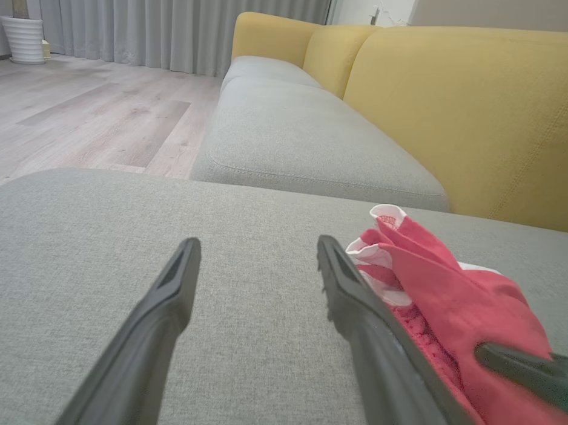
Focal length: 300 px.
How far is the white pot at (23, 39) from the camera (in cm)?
247.1
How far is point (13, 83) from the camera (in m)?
2.015
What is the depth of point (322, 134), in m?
0.710
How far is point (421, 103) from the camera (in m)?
0.847
